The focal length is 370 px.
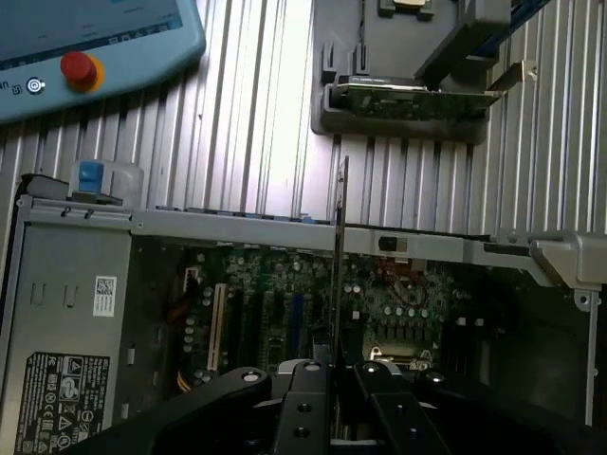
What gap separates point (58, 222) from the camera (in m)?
0.23

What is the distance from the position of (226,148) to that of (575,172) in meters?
0.42

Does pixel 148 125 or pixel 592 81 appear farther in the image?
pixel 592 81

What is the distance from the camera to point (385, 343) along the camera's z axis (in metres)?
0.40

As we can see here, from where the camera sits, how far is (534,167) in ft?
1.46

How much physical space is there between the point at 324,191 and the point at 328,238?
0.18 metres

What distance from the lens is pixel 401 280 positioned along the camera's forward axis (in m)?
0.40

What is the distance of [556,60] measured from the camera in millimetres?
457

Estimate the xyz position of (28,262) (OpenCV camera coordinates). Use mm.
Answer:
(-174, 19, 234)

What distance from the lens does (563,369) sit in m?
0.29

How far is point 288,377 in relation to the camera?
4.35 inches

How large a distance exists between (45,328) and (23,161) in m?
0.24

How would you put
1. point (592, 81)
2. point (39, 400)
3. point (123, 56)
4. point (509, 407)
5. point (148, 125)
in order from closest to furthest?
point (509, 407) < point (39, 400) < point (123, 56) < point (148, 125) < point (592, 81)

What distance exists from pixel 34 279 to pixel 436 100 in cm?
36.7

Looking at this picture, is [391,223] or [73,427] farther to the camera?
[391,223]

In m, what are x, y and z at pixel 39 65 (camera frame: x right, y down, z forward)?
(-0.262, -0.165, 0.367)

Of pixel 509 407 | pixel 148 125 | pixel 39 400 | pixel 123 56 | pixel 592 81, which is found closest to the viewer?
pixel 509 407

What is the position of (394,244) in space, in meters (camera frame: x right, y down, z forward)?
(0.062, 0.008, 0.253)

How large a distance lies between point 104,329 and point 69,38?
12.23 inches

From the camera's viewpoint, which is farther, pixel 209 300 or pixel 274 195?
pixel 274 195

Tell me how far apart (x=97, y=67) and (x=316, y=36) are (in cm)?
23.5

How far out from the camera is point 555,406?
0.29 metres

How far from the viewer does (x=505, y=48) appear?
17.78 inches
